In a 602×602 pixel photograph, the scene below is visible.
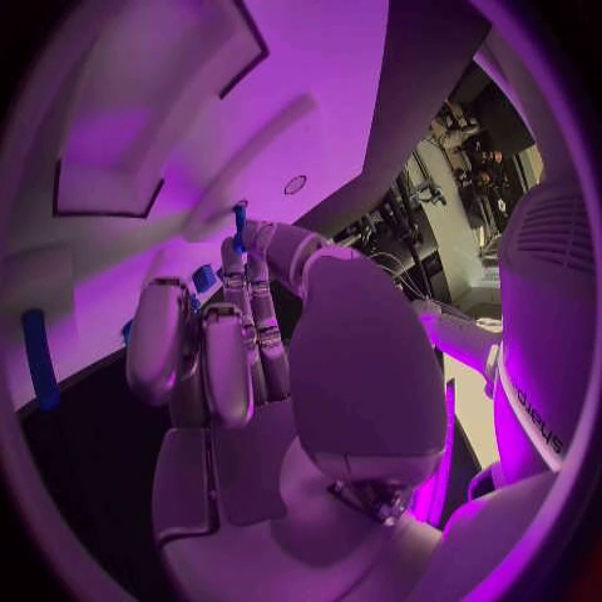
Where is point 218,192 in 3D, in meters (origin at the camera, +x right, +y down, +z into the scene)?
(-0.048, -0.052, 0.089)

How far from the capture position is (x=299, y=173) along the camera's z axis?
125mm

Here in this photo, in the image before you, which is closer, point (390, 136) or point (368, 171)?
point (390, 136)

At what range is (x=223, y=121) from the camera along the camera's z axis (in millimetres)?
54

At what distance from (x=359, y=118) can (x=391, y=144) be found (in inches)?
4.33

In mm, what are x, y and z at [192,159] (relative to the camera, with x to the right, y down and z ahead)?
(-50, -53, 60)

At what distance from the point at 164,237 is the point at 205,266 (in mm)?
69

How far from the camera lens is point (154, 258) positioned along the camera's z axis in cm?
9.8

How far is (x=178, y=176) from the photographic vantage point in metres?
0.062

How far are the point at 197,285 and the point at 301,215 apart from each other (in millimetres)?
155

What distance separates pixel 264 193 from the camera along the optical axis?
0.396 ft

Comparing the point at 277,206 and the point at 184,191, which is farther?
the point at 277,206

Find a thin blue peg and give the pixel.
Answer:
(238, 225)

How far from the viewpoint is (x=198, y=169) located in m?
0.068

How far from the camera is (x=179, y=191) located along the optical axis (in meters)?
0.071

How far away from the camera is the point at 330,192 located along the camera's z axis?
20.8 centimetres

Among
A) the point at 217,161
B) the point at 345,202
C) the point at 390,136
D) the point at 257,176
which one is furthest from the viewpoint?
the point at 345,202
